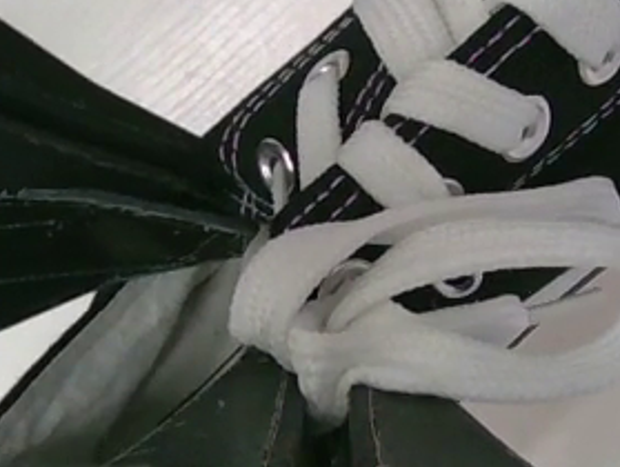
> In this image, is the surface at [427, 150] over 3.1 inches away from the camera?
yes
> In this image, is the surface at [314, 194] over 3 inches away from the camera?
yes
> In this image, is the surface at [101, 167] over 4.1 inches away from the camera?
yes
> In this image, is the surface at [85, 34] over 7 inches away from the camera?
yes
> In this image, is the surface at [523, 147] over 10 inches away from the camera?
no
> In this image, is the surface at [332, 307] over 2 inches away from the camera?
yes
